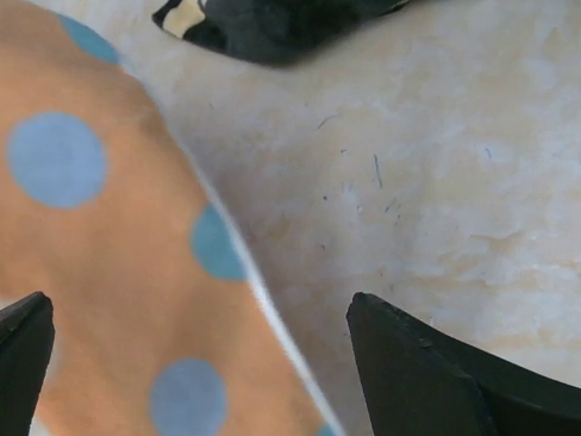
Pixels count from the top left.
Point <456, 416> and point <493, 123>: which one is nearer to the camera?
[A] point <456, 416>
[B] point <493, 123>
A
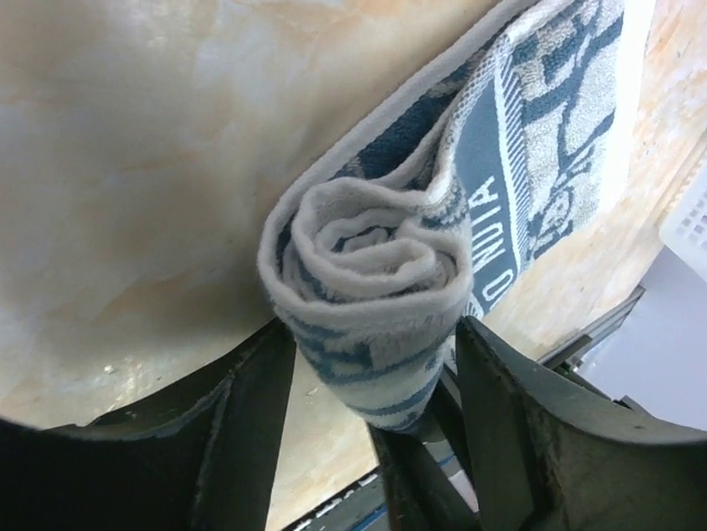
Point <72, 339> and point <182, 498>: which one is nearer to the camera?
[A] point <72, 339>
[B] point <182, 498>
B
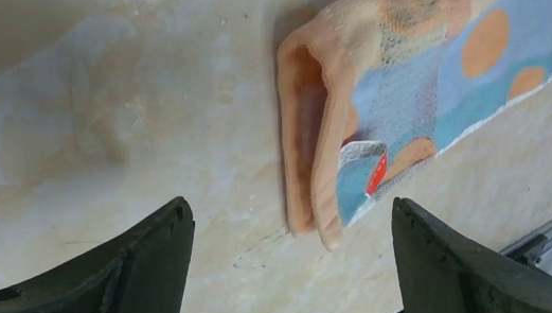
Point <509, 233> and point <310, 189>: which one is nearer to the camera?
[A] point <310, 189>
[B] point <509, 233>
A
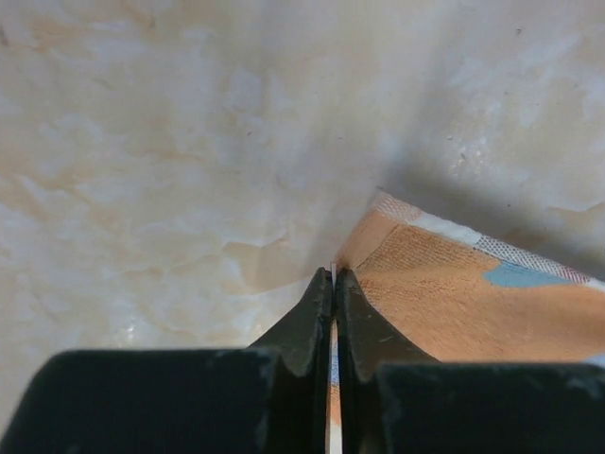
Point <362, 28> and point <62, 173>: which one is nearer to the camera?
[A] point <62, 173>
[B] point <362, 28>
B
